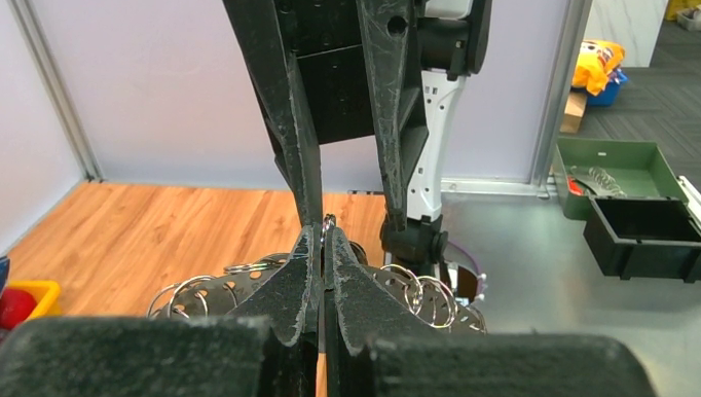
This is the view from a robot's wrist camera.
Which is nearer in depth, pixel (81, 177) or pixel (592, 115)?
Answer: The closer one is pixel (81, 177).
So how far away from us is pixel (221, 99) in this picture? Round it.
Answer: Maybe 91 cm.
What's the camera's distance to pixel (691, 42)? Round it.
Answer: I'd estimate 408 cm.
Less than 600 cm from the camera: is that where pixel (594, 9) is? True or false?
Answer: True.
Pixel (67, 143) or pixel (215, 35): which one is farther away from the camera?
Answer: It would be pixel (67, 143).
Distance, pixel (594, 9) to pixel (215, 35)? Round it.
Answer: Approximately 361 cm.
